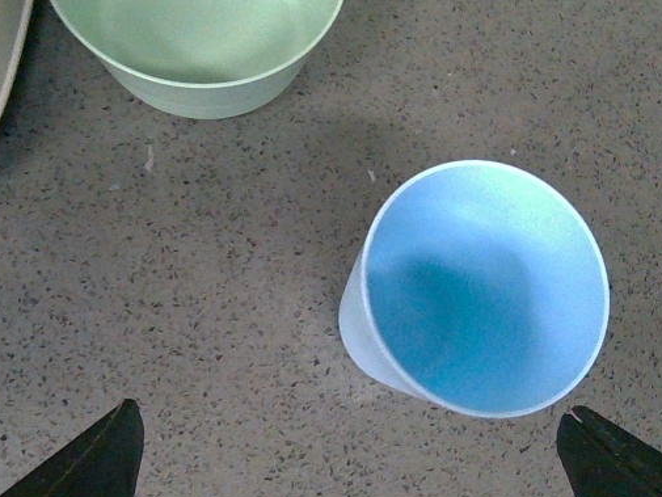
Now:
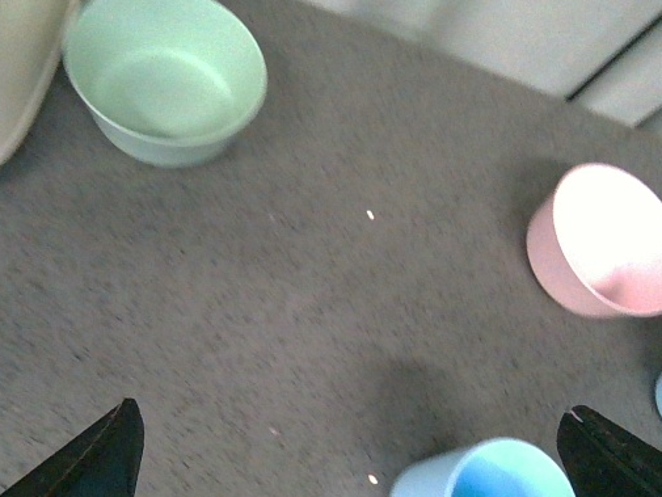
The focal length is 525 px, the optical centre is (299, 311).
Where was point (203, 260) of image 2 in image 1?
[282, 251]
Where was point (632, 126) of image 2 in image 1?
out of view
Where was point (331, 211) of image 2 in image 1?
[454, 153]
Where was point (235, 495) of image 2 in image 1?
out of view
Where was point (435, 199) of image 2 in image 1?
[605, 112]
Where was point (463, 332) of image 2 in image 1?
out of view
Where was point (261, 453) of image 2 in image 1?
out of view
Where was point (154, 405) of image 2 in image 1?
[237, 472]
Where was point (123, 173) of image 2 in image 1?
[157, 138]
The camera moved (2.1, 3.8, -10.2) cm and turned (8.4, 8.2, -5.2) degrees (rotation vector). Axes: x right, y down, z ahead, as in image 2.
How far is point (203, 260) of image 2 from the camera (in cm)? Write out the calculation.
Same point in image 1: (282, 251)
Lens distortion: small
Corrected for the turn = (282, 251) rotated by (-8.4, -8.2, 5.2) degrees = (208, 323)
Disparity in y = 323 - 260 = 63 px
Pixels from centre = 323 - 311 = 12 px
Depth = (focal length × move down - pixels from centre × move ahead) / disparity = (525 × 3.8 - 12 × (-10.2)) / 63 = (1995 - (-122.4)) / 63 = 2117.4 / 63 = 33.6 cm
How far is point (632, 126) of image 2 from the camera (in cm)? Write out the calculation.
Same point in image 1: out of view, so can't triangulate
Depth ≈ 51.4 cm
